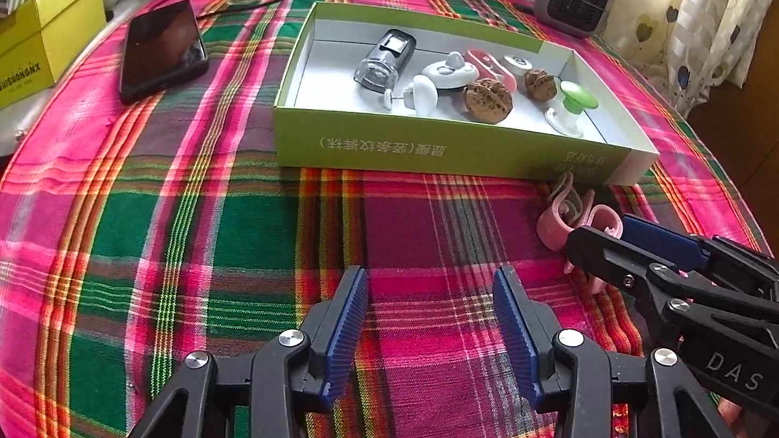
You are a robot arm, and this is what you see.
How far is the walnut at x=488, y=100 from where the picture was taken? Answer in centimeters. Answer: 19.6 cm
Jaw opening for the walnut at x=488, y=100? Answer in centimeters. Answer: 3.0 cm
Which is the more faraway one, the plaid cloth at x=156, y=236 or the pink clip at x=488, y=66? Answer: The pink clip
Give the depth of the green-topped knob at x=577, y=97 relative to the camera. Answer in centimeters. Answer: 21.6 cm
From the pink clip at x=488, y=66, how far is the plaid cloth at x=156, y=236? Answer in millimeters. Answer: 247 mm
